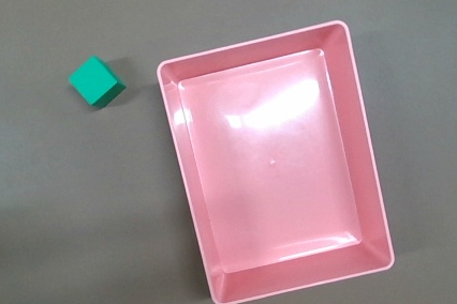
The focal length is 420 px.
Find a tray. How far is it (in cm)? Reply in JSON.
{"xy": [377, 223], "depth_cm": 56.3}
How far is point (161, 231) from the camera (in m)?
0.623
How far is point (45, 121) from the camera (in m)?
0.606
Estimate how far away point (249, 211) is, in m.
0.618
